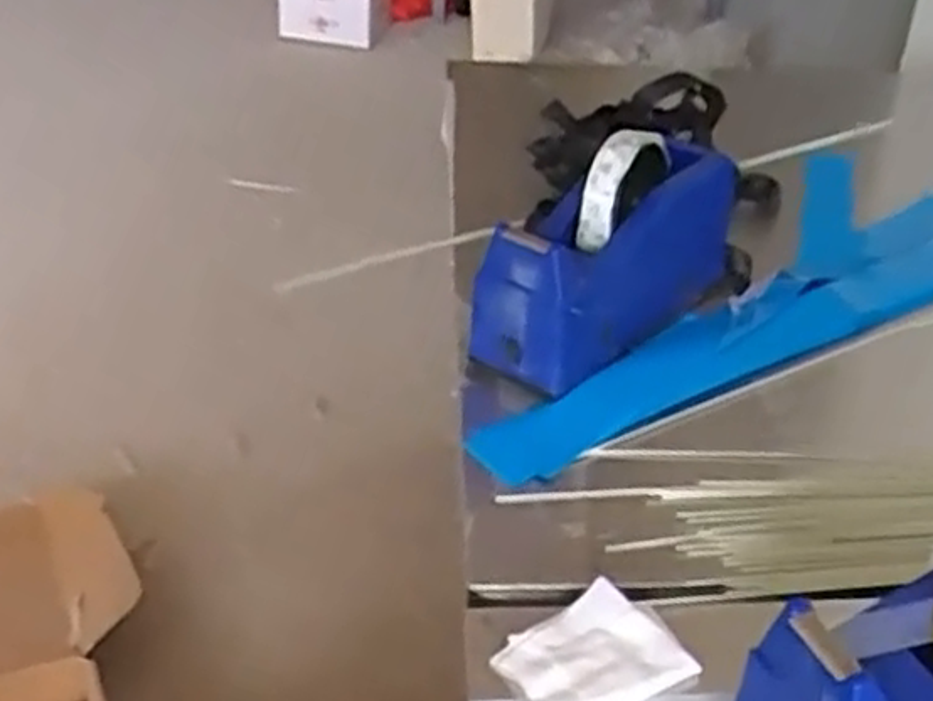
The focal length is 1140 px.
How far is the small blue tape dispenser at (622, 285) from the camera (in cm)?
72.6
